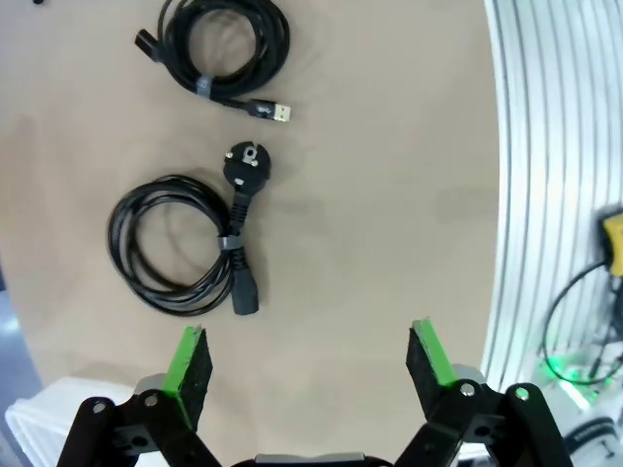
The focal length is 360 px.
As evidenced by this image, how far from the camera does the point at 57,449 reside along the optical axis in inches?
13.41

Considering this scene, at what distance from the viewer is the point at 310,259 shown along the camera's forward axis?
307 mm

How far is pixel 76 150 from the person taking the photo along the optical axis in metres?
0.305

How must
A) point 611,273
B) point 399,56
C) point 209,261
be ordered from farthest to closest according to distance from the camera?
point 611,273, point 209,261, point 399,56

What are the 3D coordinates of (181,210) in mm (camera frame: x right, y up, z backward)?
(-117, 21, -308)

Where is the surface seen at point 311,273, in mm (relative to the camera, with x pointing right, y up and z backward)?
(0, -35, -311)

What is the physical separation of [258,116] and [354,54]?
0.093 meters

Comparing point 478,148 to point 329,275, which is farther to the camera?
point 329,275

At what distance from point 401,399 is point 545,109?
0.398 metres

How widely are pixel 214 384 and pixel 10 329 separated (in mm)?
349

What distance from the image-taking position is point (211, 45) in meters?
0.270

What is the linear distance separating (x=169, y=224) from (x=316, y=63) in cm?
19.2

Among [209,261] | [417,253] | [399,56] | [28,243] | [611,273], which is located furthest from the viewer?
[611,273]

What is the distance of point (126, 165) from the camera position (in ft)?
0.996

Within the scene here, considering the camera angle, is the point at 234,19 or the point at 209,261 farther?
the point at 209,261

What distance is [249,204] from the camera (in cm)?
30.0

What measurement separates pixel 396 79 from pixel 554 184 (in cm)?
29.8

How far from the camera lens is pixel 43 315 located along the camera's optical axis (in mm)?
367

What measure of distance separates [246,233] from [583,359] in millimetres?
574

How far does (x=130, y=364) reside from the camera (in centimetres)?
36.4

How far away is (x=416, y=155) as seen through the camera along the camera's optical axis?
0.276 meters

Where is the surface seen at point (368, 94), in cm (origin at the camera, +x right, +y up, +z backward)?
(4.6, 11.1, -26.8)
